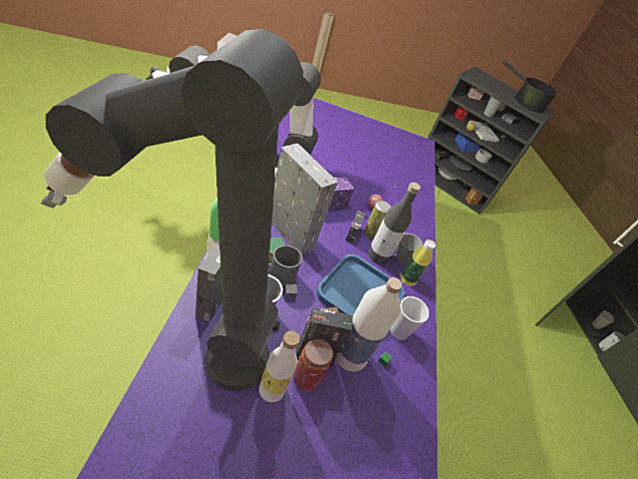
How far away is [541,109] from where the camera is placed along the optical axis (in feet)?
7.53

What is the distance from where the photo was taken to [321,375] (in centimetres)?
92.3

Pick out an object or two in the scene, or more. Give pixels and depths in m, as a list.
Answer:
- can (376, 219): 1.318 m
- box (301, 198): 1.148 m
- bottle (371, 324): 0.887 m
- jar (313, 364): 0.886 m

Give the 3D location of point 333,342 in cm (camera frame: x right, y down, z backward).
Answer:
(3.5, 23.8, -94.7)

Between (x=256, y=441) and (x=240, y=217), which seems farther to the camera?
(x=256, y=441)

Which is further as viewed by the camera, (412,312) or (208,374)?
(412,312)

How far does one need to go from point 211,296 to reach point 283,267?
0.710 feet

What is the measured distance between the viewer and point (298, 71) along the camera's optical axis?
526 mm

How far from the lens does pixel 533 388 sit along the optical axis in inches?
73.74

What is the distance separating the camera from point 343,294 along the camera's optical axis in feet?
3.90

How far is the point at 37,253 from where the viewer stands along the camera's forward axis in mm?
1764

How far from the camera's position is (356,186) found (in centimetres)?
156.8

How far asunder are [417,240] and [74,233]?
148.6cm

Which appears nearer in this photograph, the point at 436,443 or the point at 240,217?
the point at 240,217

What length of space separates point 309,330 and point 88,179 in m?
0.51

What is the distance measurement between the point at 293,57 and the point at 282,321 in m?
0.72

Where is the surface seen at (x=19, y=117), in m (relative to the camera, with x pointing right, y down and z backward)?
(-1.571, -0.643, -2.293)

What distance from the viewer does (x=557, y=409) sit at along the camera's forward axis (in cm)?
182.4
